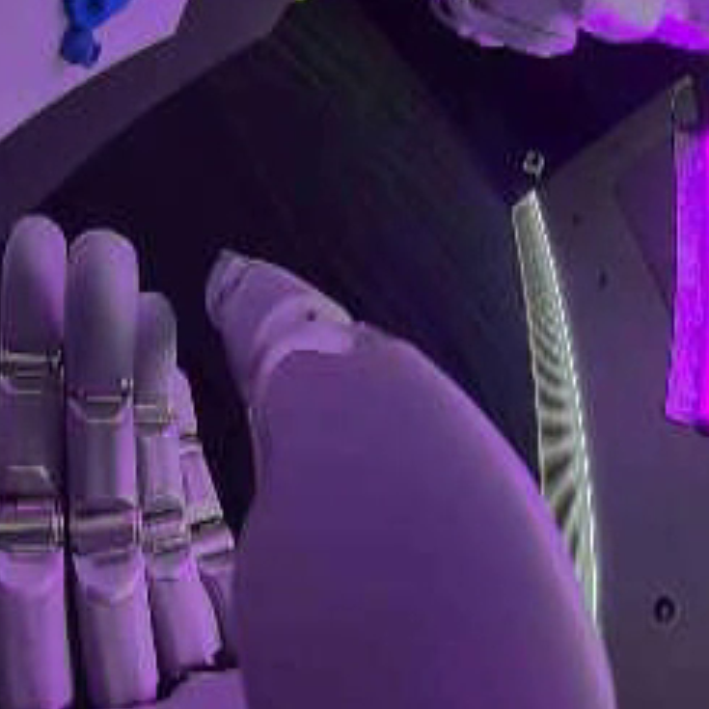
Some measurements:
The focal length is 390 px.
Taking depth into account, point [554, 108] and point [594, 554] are 264 cm apart.
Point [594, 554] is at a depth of 130 cm.
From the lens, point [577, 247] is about 232 cm away.
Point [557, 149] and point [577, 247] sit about 95 cm from each other.
